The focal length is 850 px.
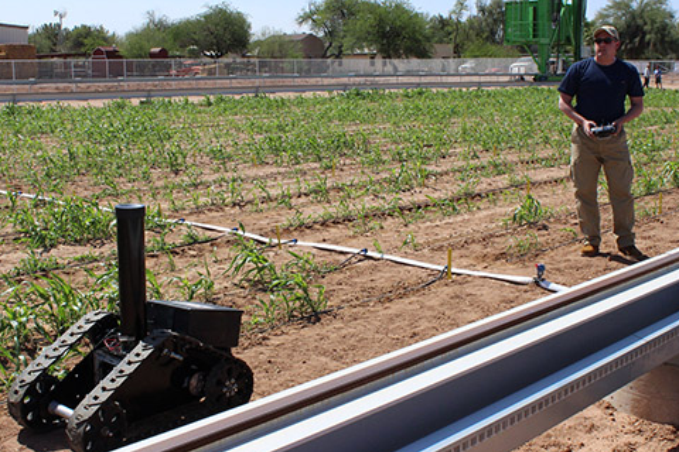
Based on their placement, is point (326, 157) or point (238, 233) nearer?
point (238, 233)

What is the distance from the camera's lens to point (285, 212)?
9728 millimetres

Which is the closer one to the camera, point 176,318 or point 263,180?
point 176,318

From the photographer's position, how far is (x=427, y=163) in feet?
45.7

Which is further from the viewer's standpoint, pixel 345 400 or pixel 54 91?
pixel 54 91

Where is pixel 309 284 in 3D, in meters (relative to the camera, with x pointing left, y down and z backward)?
(0.24, 0.46, -6.68)

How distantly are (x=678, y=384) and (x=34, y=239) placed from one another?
18.8ft

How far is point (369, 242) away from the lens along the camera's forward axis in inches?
323

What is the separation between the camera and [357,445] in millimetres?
2191

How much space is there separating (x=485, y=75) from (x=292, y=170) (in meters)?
43.8

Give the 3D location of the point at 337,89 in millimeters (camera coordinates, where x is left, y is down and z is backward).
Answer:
(103, -6445, -39928)

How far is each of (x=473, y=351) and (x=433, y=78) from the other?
5555 centimetres

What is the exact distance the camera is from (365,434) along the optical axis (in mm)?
2206

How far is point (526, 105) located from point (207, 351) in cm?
2380

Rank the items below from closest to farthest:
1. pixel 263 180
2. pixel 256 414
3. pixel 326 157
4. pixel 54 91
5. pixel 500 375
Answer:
1. pixel 256 414
2. pixel 500 375
3. pixel 263 180
4. pixel 326 157
5. pixel 54 91

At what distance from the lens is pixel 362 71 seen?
178ft

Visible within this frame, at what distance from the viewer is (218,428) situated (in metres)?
2.13

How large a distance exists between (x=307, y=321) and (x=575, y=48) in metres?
44.8

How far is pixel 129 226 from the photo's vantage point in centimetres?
309

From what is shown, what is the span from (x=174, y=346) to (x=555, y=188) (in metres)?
9.20

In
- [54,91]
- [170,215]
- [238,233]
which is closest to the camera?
[238,233]

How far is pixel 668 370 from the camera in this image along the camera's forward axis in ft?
16.2

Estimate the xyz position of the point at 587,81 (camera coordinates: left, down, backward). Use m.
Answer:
(-2.18, -1.27, -7.48)
